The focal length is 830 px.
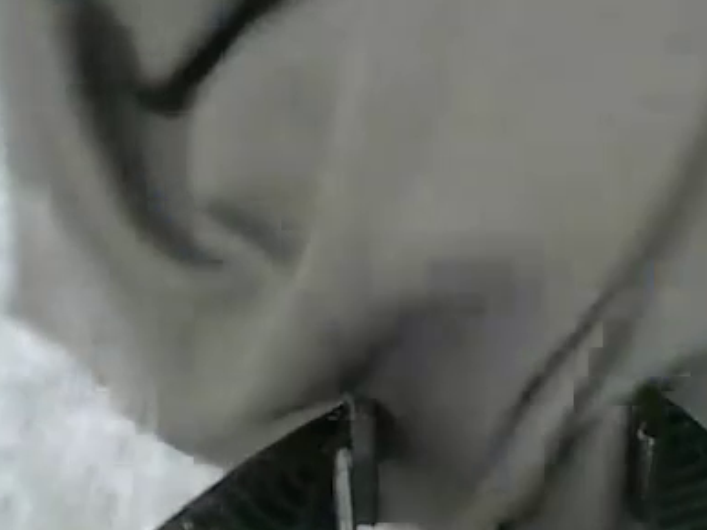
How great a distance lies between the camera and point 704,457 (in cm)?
10.6

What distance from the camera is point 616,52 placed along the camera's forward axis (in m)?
0.122

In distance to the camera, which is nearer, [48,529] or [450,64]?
[450,64]

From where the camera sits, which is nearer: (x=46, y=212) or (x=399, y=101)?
(x=399, y=101)

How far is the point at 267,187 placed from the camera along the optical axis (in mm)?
135

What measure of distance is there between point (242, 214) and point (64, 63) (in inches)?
1.48

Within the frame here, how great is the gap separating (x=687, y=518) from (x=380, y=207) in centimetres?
6.0

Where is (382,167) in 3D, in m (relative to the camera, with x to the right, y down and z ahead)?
(0.004, -0.015, 0.126)

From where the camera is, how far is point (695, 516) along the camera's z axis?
9.5 centimetres

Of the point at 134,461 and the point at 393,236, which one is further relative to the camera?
the point at 134,461

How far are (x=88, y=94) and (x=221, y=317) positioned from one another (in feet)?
0.138

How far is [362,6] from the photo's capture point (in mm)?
128

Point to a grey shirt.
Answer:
(391, 141)

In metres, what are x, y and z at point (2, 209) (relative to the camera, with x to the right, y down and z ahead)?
(-0.062, -0.010, 0.152)

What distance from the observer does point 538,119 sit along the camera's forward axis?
123 mm

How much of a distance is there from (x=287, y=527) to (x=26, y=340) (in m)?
0.075

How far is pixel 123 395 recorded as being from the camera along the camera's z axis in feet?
0.489

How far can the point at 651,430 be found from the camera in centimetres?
11.3
